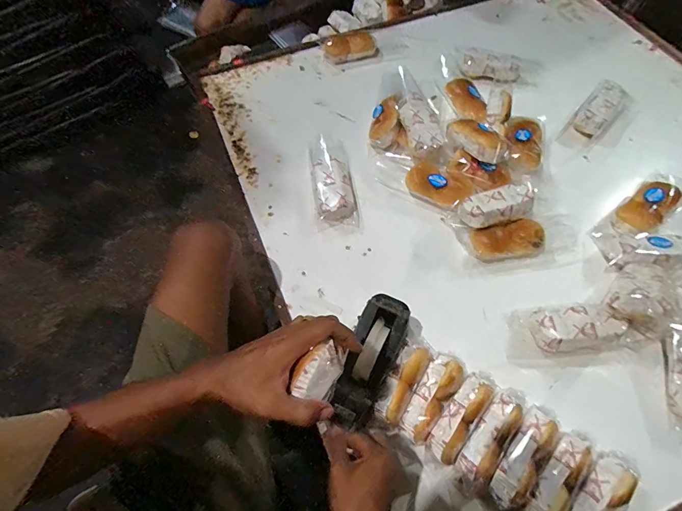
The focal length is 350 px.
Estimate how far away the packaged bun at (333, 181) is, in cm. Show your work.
Endpoints: (325, 135), (338, 225)
Real span: about 19.4 cm
Span in the image = sqrt((338 - 325)^2 + (225 - 135)^2) = 91 px
Distance from the camera = focal length * real span / span in the image = 350 * 19.4 / 91 = 74.6 cm
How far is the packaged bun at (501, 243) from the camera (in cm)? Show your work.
Endpoints: (469, 247), (545, 234)
Real span: about 14.6 cm
Span in the image = sqrt((545 - 469)^2 + (247 - 234)^2) = 77 px
Distance from the camera = focal length * real span / span in the image = 350 * 14.6 / 77 = 66.4 cm
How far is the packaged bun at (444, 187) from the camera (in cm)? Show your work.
Endpoints: (410, 168), (471, 195)
Real span: about 13.7 cm
Span in the image = sqrt((471 - 410)^2 + (195 - 168)^2) = 67 px
Distance from the camera = focal length * real span / span in the image = 350 * 13.7 / 67 = 71.6 cm
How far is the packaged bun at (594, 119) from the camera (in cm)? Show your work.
Endpoints: (621, 86), (568, 147)
Real span: about 18.8 cm
Span in the image = sqrt((621 - 568)^2 + (147 - 86)^2) = 81 px
Distance from the camera = focal length * real span / span in the image = 350 * 18.8 / 81 = 81.2 cm
